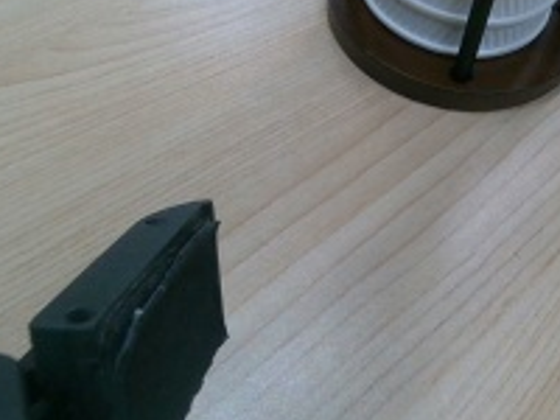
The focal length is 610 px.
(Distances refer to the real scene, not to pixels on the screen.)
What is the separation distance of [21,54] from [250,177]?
98mm

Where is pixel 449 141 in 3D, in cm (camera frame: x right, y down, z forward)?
(6.1, -2.5, 21.3)

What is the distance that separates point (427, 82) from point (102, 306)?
0.170 m

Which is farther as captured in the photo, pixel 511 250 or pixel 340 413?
pixel 511 250

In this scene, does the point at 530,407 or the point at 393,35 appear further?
the point at 393,35

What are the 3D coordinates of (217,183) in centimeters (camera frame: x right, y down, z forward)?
(-1.9, -0.9, 20.4)

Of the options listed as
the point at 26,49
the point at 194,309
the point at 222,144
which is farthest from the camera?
the point at 26,49

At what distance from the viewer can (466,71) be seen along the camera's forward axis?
209 millimetres

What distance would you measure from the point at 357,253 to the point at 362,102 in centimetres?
6.3

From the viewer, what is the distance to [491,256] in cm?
18.8

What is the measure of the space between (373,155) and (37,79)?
120 millimetres

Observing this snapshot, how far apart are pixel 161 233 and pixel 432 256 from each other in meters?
0.119

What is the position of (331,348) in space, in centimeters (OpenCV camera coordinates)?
(1.5, 3.9, 17.3)

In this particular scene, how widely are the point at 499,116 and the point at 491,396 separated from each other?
0.106 m

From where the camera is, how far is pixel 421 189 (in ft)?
0.662

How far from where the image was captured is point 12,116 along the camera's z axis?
0.218m

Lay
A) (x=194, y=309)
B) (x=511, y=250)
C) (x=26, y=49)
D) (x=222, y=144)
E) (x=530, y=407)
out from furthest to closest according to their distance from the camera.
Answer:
1. (x=26, y=49)
2. (x=222, y=144)
3. (x=511, y=250)
4. (x=530, y=407)
5. (x=194, y=309)

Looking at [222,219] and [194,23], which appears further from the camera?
[194,23]

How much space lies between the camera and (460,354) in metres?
0.172

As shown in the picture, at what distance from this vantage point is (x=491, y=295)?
18.1 centimetres

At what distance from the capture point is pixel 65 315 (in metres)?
0.071

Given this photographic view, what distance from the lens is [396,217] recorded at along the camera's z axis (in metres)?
0.196

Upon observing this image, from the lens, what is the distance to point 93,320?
0.069 meters
